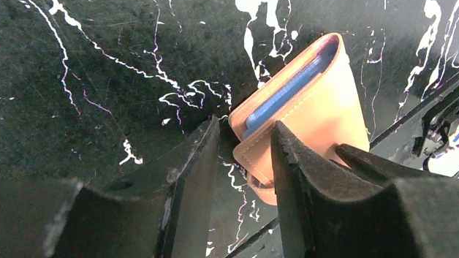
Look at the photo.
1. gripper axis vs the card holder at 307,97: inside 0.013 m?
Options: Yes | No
No
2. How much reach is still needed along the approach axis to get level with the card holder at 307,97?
0.012 m
